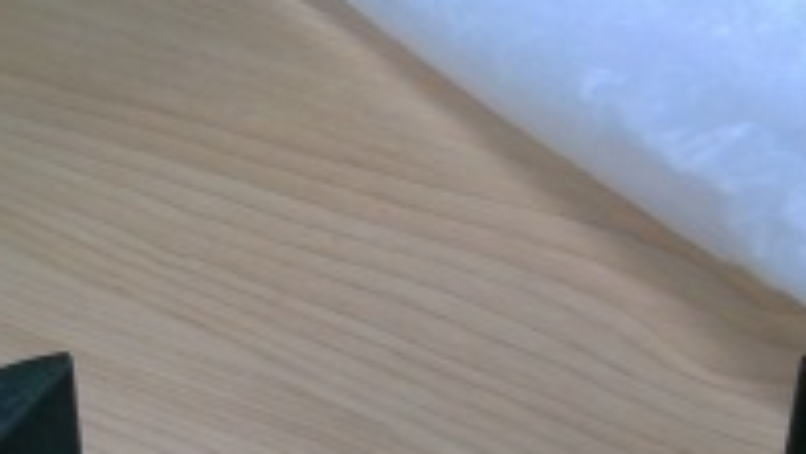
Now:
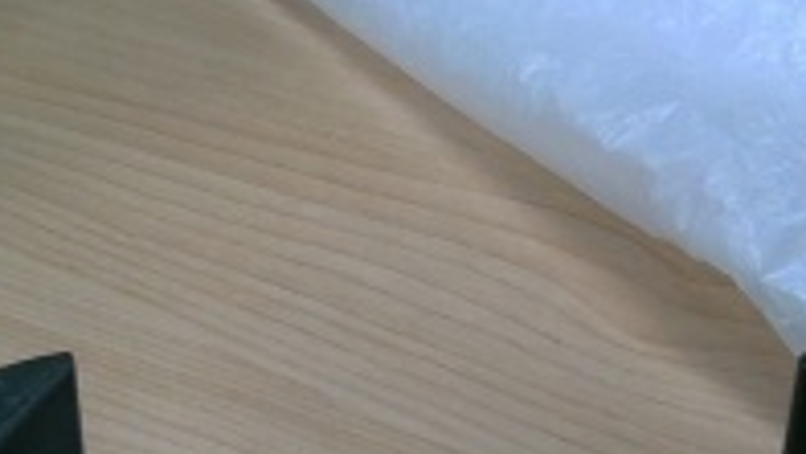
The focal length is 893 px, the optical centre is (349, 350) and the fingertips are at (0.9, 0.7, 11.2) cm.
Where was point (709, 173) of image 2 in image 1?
[788, 200]
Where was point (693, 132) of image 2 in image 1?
[768, 155]
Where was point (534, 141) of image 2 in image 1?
[598, 160]
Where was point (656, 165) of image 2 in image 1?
[731, 190]
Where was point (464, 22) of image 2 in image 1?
[519, 33]
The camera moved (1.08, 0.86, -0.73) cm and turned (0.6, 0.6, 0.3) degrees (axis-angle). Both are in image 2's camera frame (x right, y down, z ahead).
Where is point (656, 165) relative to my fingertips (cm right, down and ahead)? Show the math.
Same point in image 1: (731, 190)
Lens distortion: small
Without the rotation = (731, 190) rotated by (-0.6, -0.6, -0.3) degrees = (718, 198)
Disparity in x = 718 − 656 = 62 px
Pixels from centre = 718 − 349 = 369 px
Depth = (focal length × move right − pixels from centre × move ahead) ÷ disparity = (893 × 1.08 − 369 × (-0.73)) ÷ 62 = (964.44 − (-269.37)) ÷ 62 = 1233.81 ÷ 62 = 19.9 cm
Right of the camera = (x − centre x) × depth ÷ focal length = (656 − 349) × 19.9 ÷ 893 = 6.8 cm
Down from the camera = (y − centre y) × depth ÷ focal length = (165 − 350) × 19.9 ÷ 893 = -4.1 cm
Offset = (right, down, depth) − fingertips = (6.8, -4.1, 19.9) − (0.9, 0.7, 11.2) = (5.9, -4.8, 8.7) cm
Is that point where the fingertips would close? no
